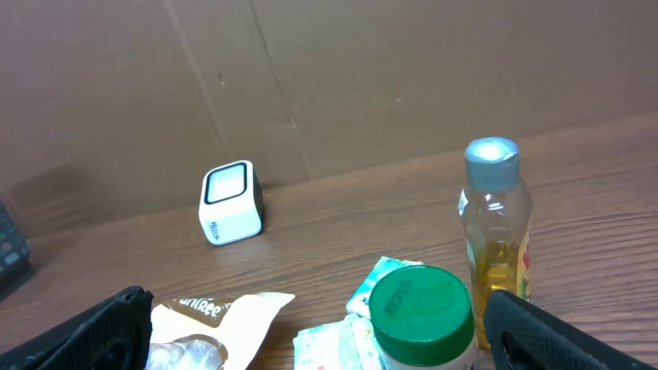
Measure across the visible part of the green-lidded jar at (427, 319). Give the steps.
Actual size ~ 6.0 cm
Opposite edges: (373, 326), (472, 314)
Apparent size = sqrt((472 - 373)**2 + (326 - 314)**2) = 100 px
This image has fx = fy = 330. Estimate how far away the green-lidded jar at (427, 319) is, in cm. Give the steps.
Distance = focal length * actual size / apparent size = 330 * 6.0 / 100 = 19.8 cm
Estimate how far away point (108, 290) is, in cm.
49.9
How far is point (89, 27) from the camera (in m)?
0.587
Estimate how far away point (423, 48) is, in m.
0.522
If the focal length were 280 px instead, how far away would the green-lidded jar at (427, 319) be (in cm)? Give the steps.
Distance = focal length * actual size / apparent size = 280 * 6.0 / 100 = 16.8 cm
